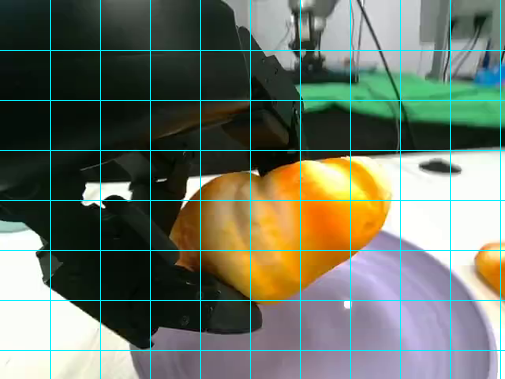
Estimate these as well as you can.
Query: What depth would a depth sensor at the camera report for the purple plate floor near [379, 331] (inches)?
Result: approximately 7.3 inches
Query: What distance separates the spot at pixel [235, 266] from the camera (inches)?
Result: approximately 4.3 inches
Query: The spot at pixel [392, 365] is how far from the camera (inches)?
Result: approximately 6.4 inches
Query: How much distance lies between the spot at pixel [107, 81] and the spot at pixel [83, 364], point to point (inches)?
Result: approximately 7.1 inches
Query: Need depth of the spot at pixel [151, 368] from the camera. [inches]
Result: approximately 5.9 inches
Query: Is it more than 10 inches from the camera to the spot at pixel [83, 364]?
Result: no
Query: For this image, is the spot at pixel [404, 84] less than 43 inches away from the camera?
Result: yes
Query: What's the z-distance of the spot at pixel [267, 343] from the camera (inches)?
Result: approximately 7.1 inches
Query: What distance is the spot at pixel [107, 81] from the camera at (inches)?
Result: approximately 2.3 inches
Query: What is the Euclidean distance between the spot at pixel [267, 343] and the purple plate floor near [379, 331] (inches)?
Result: approximately 2.7 inches
